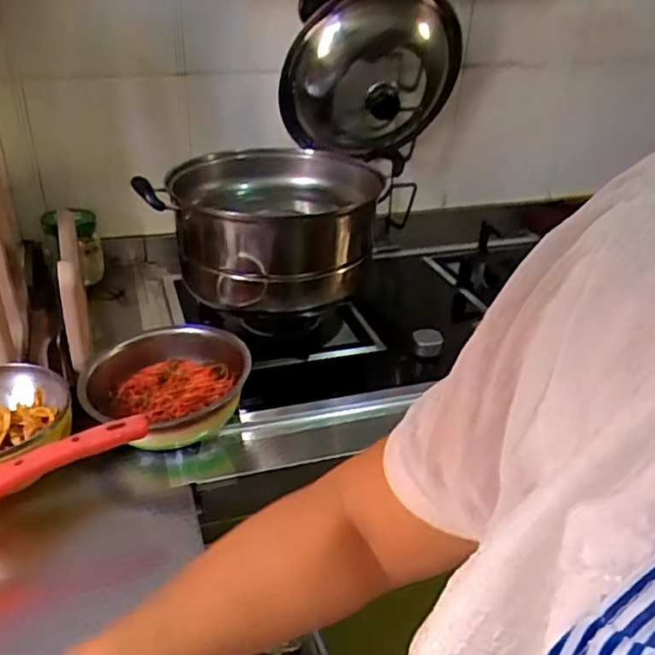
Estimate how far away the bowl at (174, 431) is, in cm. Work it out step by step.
Edge pixels: (77, 382), (246, 381)
Real span: about 20.3 cm
Span in pixels = sqrt((246 - 77)^2 + (382 - 381)^2) = 169 px
Focal length: about 630 px
Depth = focal length * real span / span in pixels = 630 * 20.3 / 169 = 75.7 cm
